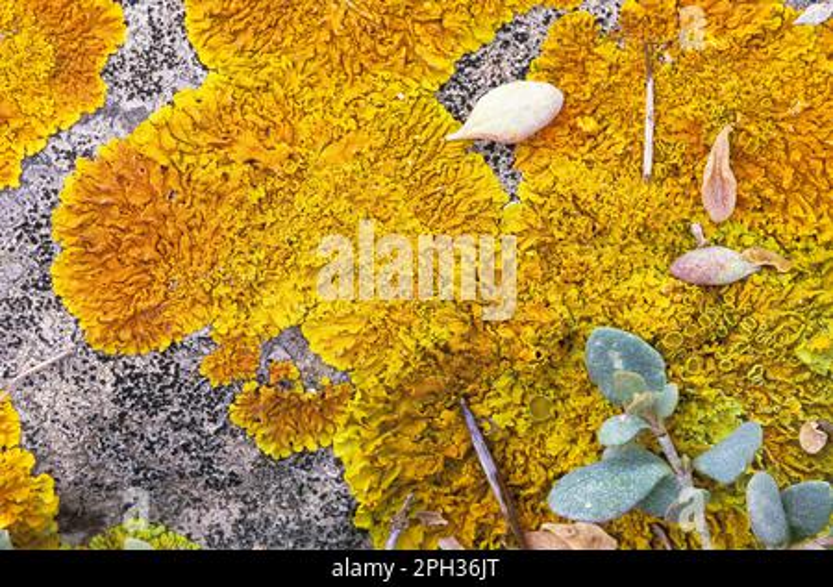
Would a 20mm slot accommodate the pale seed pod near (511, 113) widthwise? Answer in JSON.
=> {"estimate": true}
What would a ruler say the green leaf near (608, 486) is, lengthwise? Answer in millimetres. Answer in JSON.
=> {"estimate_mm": 14}
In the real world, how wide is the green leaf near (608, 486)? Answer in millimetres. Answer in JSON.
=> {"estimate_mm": 7}
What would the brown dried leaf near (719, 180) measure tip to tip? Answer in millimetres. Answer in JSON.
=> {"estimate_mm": 12}
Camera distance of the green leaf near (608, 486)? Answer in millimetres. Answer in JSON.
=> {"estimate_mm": 194}
